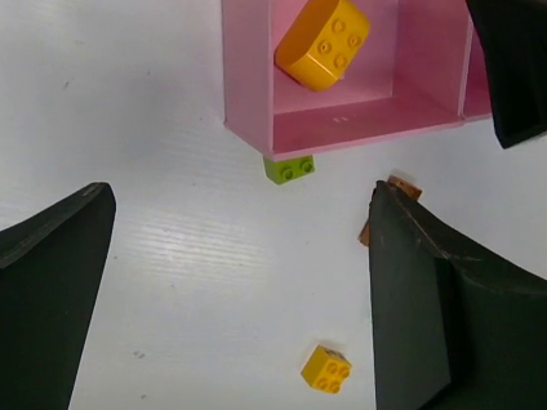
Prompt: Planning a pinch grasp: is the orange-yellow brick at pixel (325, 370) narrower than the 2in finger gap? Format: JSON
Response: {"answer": true}

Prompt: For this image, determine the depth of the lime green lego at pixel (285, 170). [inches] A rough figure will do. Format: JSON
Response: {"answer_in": 14}

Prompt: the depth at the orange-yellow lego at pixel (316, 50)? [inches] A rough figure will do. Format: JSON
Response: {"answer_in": 13}

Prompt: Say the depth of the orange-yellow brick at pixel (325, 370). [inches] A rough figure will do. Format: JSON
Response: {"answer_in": 17}

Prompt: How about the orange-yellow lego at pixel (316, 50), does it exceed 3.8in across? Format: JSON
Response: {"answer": false}

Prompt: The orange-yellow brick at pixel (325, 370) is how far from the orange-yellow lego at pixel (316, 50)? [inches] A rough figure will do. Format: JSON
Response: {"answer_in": 11}

